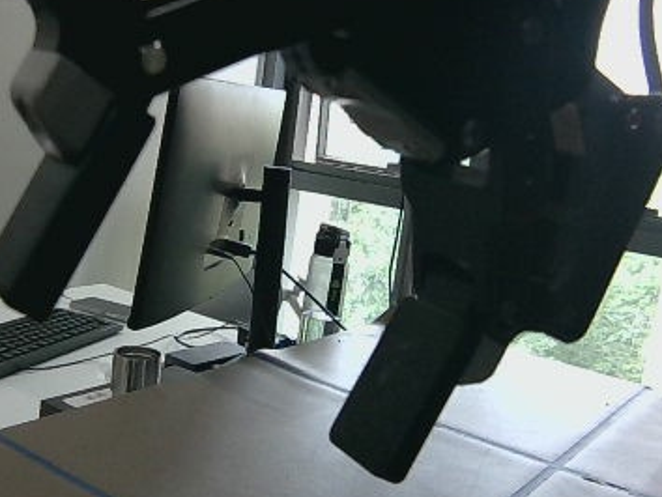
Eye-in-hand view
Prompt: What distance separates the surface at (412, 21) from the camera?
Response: Depth: 18.6 centimeters.

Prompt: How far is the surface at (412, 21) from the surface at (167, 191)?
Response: I'd say 86.3 centimeters.

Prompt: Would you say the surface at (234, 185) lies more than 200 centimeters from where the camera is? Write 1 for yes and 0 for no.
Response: 0

